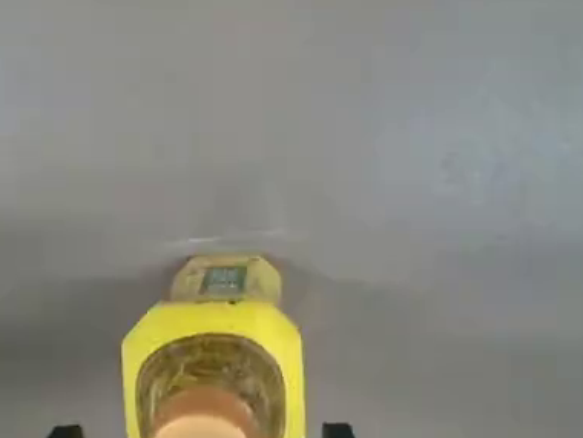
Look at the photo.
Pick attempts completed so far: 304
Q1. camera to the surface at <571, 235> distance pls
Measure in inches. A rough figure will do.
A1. 14

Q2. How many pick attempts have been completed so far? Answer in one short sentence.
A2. 304 pick attempts have been completed so far.

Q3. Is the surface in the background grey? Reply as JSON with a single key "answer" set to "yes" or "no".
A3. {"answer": "yes"}

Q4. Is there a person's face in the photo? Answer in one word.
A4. No

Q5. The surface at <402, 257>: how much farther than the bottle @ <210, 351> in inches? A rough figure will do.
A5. 7

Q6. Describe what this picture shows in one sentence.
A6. A yellow object with a rounded orange-pink part at its near end sits on a plain grey surface, with dark tips showing at the bottom edge.

